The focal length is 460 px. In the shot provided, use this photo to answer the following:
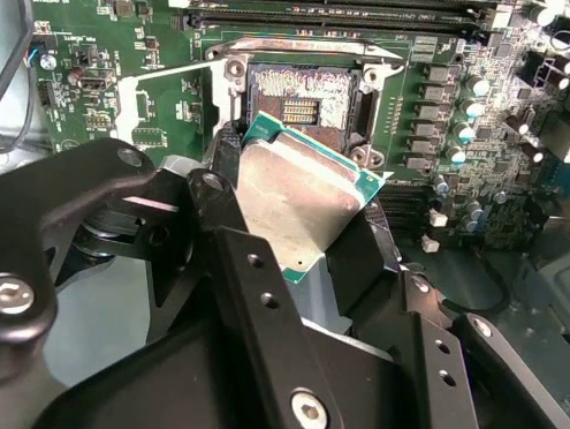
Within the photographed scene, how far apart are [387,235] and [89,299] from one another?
0.599ft

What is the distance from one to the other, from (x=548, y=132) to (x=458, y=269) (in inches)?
3.76

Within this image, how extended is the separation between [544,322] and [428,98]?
134mm

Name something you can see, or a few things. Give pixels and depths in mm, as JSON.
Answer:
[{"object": "cpu", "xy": [304, 194], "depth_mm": 139}, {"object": "board", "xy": [92, 54], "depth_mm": 229}]

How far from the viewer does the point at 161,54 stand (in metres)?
0.232

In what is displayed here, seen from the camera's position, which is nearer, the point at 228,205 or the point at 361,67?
the point at 228,205

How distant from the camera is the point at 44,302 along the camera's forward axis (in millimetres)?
65

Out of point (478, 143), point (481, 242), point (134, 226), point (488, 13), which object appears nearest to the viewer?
point (134, 226)

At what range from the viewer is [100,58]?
23.2 cm

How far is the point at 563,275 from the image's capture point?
0.248 m

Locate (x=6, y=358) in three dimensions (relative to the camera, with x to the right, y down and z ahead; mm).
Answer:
(-38, 20, 60)

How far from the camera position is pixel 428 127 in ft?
0.832

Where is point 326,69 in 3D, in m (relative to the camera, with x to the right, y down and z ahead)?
(0.021, -0.075, 0.237)

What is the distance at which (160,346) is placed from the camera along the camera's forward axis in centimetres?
7.1

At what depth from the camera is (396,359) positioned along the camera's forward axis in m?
0.094

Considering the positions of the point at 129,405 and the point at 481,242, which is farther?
the point at 481,242

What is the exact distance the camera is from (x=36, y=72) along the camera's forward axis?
0.235m

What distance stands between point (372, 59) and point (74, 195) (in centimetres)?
18.8
